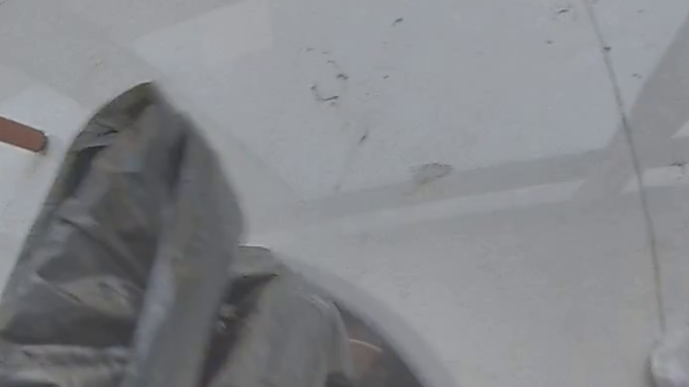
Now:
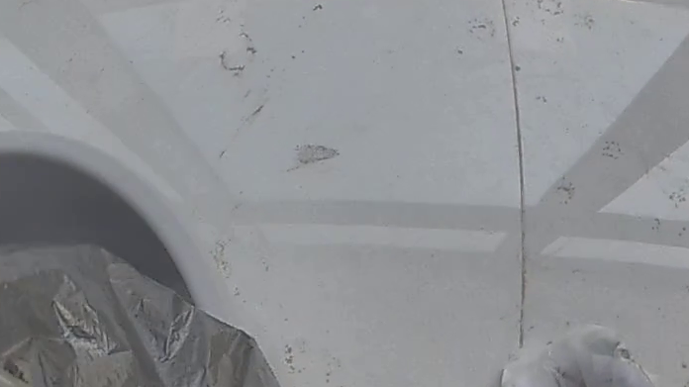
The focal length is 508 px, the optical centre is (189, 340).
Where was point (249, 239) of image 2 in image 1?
[383, 268]
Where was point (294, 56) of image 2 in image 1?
[387, 76]
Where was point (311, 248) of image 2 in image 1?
[446, 268]
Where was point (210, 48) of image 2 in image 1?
[299, 81]
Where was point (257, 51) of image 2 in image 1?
[348, 77]
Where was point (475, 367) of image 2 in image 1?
[624, 358]
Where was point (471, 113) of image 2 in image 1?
[574, 103]
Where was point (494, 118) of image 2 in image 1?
[597, 104]
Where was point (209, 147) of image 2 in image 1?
[322, 183]
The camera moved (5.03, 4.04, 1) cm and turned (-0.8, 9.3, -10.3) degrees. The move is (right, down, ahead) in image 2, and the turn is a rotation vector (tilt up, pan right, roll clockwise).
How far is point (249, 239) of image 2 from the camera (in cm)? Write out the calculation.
Match in image 1: (383, 268)
Lens distortion: too large to triangulate
Depth by eye ≈ 39.7 cm
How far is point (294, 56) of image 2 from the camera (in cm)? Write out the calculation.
Match in image 1: (387, 76)
Lens distortion: too large to triangulate
Depth by eye ≈ 39.0 cm
